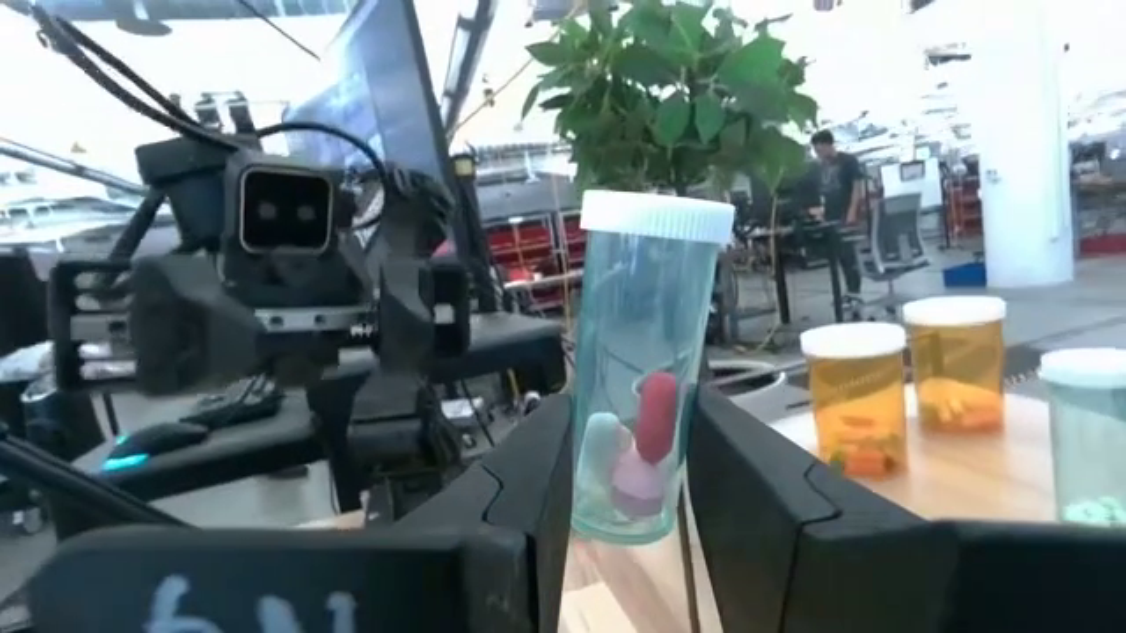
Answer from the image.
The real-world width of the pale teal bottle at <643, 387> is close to 2 centimeters.
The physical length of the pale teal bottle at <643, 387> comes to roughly 6 centimeters.
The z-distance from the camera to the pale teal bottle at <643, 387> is 10 centimeters.
